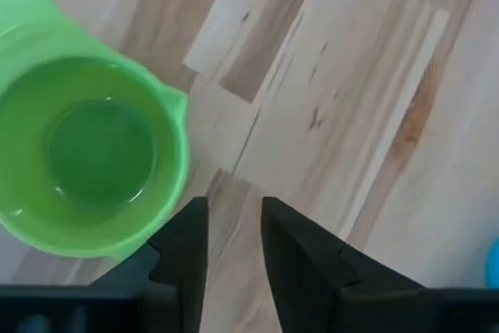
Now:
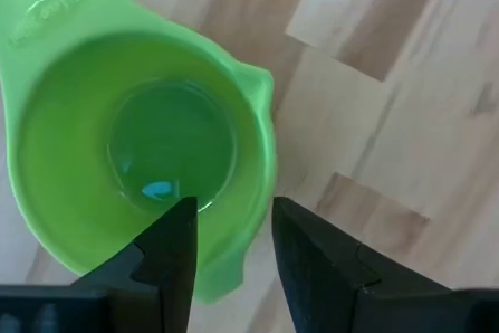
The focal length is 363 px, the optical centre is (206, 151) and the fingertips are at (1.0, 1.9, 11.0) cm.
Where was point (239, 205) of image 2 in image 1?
[156, 198]
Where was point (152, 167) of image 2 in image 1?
[86, 169]
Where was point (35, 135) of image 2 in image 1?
out of view
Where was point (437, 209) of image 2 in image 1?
[289, 195]
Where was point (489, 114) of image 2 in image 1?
[317, 130]
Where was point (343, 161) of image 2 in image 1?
[225, 160]
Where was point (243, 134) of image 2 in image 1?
[162, 142]
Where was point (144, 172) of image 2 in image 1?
[79, 173]
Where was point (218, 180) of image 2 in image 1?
[141, 179]
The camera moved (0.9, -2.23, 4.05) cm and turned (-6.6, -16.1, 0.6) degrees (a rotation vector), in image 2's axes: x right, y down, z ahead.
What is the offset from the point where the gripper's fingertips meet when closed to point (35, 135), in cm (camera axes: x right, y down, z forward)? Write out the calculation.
In image 1: out of view, so can't triangulate
Estimated depth ≈ 10.3 cm
Right of the camera = (x − centre x) × depth / focal length = (35 − 206) × 10.3 / 363 = -4.9 cm
Down from the camera = (y − centre y) × depth / focal length = (135 − 151) × 10.3 / 363 = -0.5 cm
Offset = (right, down, depth) − fingertips = (-4.9, -0.5, 10.3) − (1.0, 1.9, 11.0) = (-5.9, -2.4, -0.7) cm
If I closed now, would that point be between the fingertips? no
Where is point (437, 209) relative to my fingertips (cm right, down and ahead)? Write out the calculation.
In image 1: (289, 195)
Lens distortion: small
Without the rotation = (289, 195) rotated by (6.6, 16.1, -0.6) degrees = (406, 154)
Disparity in y = 154 − 209 = -55 px
Pixels from centre = 154 − 151 = 3 px
Depth = (focal length × move down − pixels from centre × move ahead) / disparity = (363 × (-2.23) − 3 × 4.05) / (-55) = (-809.49 − 12.15) / (-55) = -821.64 / (-55) = 14.9 cm
Right of the camera = (x − centre x) × depth / focal length = (437 − 206) × 14.9 / 363 = 9.5 cm
Down from the camera = (y − centre y) × depth / focal length = (209 − 151) × 14.9 / 363 = 2.4 cm
Offset = (right, down, depth) − fingertips = (9.5, 2.4, 14.9) − (1.0, 1.9, 11.0) = (8.5, 0.5, 3.9) cm
If I closed now, would that point be between the fingertips? no
